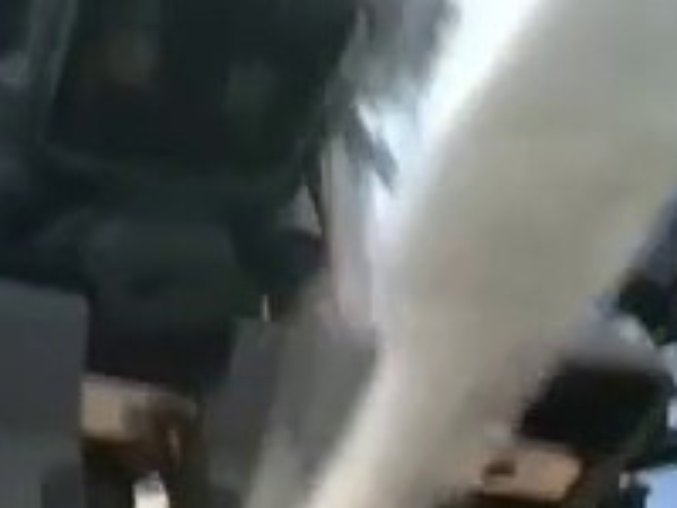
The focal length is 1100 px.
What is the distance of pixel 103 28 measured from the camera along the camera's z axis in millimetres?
165

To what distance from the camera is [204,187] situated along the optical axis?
0.189m

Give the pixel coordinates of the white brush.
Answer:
(458,397)

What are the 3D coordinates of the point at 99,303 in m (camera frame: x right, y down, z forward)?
(-0.040, 0.008, 0.181)

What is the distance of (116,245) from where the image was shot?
18.0cm

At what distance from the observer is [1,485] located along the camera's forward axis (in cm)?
14.4

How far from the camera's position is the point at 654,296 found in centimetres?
81.0

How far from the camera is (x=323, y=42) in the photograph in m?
0.173

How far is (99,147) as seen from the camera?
0.589ft

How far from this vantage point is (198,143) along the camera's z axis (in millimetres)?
183
